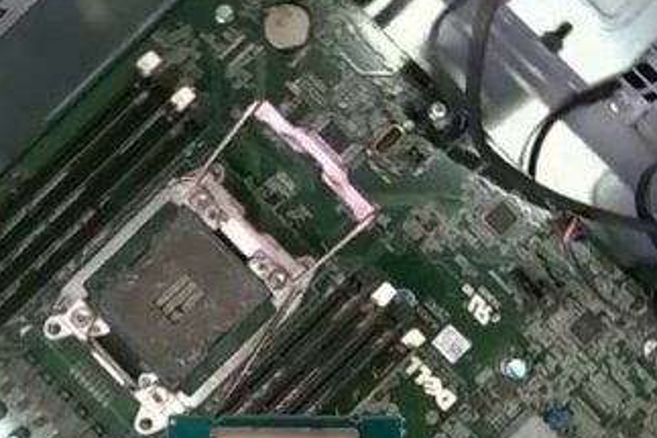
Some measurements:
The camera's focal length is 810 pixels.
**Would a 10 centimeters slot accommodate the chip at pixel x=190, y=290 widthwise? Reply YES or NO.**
YES

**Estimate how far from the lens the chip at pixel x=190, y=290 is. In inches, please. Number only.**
13.4

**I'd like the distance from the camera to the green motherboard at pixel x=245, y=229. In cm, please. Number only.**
33.8

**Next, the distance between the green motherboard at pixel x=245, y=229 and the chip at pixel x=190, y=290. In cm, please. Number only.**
3.5

